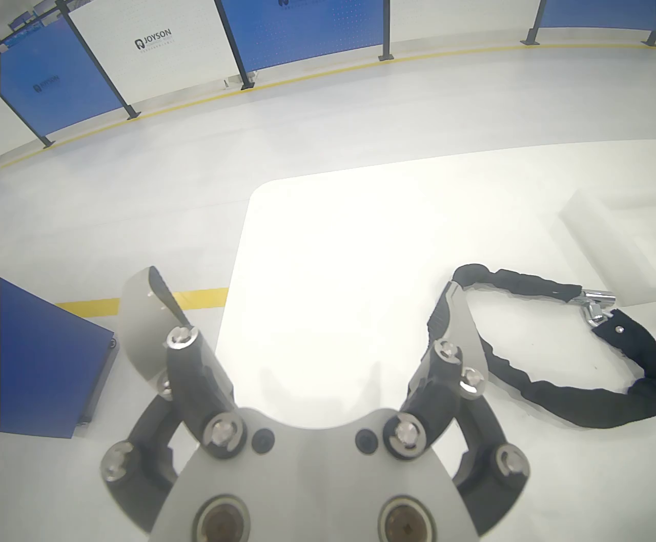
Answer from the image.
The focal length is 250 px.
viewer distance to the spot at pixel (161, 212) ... 150 cm
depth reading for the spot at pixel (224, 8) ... 192 cm
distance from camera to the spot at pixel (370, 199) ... 42 cm
